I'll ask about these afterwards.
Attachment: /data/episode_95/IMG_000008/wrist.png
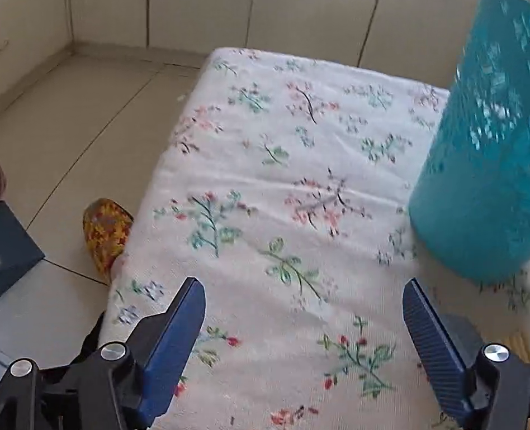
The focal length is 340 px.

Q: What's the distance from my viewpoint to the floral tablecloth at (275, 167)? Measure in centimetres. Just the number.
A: 22.9
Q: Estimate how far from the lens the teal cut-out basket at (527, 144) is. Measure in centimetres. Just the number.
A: 11.7
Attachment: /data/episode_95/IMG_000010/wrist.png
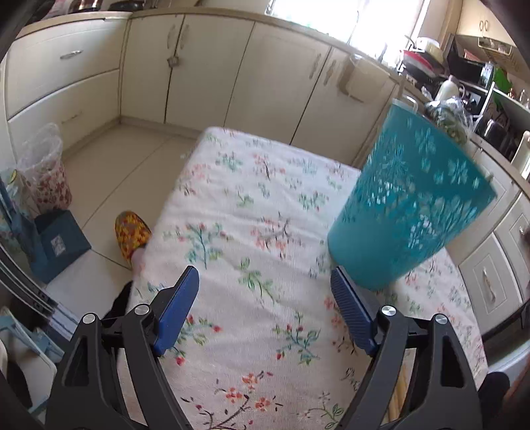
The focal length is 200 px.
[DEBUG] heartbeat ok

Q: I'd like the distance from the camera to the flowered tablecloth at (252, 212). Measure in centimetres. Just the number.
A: 20.8
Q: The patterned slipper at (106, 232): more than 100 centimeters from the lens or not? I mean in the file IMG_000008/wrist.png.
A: No.
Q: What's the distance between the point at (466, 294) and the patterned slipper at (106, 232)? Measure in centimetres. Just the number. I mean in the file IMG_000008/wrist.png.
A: 55.7
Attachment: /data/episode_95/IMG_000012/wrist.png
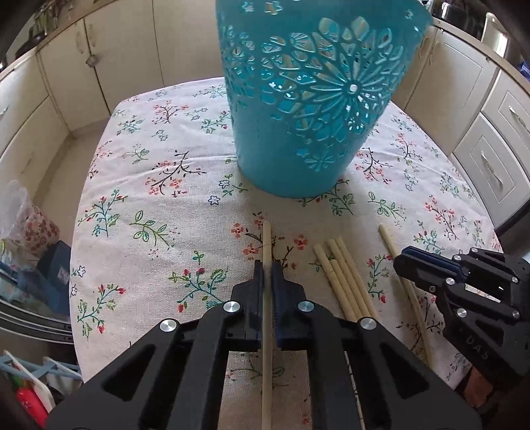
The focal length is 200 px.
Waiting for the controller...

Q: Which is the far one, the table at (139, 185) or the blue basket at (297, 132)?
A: table
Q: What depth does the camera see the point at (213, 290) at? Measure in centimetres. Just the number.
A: 12.0
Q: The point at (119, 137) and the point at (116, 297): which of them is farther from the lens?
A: point at (119, 137)
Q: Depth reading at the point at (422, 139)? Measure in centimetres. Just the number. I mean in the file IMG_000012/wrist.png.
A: 24.2
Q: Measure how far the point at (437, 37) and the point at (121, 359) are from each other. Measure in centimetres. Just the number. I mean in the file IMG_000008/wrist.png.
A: 111.6
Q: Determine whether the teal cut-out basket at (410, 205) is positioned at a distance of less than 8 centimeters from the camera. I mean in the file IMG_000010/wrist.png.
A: No.
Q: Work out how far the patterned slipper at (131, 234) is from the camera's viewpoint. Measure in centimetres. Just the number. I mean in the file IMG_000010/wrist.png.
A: 47.7
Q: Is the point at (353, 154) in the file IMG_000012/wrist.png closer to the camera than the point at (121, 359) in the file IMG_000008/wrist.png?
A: No.
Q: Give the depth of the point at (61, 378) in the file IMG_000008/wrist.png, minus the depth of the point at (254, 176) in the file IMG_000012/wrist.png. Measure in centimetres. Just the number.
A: -8.4
